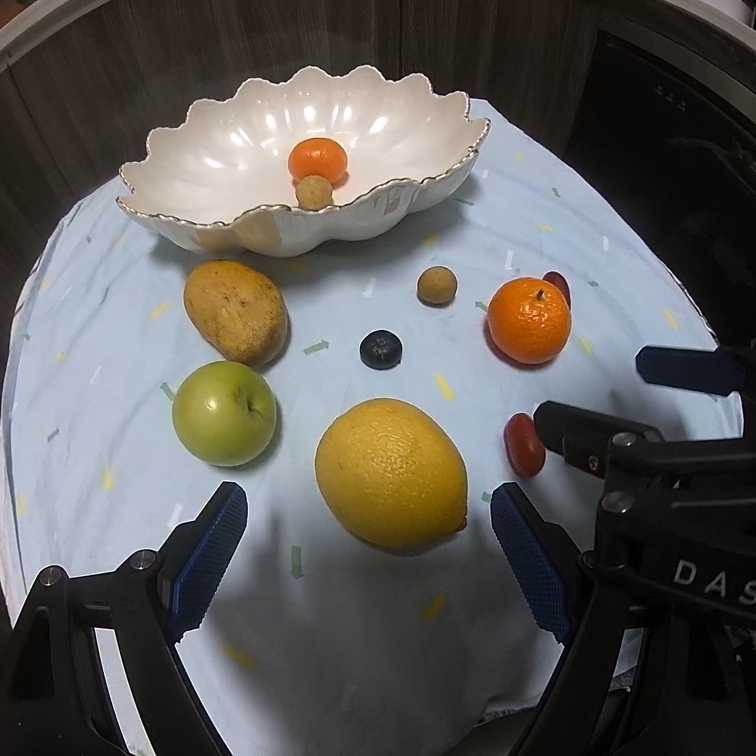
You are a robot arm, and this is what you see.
**If you ran np.fliplr on the photo, which side would the green apple appear on, right or left?**
Right

**If this photo were flipped top-to-bottom, would the red grape tomato at pixel (523, 444) be to the right or left of the blueberry?**
Right

**If the red grape tomato at pixel (523, 444) is handed over to where the mango sits, which way does it travel in the image, left or right?**
Left

**To make the green apple's bounding box enclose the blueberry as well, do you extend it on the left or right side?**
Right

